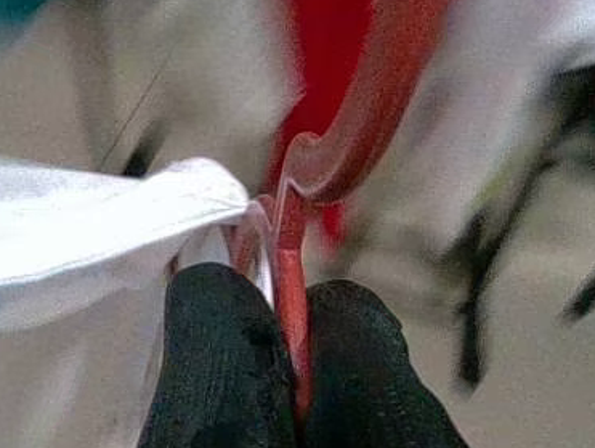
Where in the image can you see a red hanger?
(390, 42)

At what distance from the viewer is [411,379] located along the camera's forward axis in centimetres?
7.1

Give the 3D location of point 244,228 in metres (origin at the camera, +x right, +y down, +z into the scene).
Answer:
(-0.009, 0.001, 0.114)

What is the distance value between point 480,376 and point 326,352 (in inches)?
37.58

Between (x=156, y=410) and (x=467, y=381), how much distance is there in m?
0.956

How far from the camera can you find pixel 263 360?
0.068 m

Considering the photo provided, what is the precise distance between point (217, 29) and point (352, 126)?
683 mm

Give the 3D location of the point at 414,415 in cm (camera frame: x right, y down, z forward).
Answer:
(1.2, 1.9, 6.5)

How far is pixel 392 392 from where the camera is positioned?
67mm

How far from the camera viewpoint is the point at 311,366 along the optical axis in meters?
0.074

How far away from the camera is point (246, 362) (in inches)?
2.64

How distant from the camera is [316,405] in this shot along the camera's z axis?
0.069 meters

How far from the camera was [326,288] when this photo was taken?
0.281 feet

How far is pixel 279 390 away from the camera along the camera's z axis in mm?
66

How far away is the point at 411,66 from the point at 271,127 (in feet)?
2.491
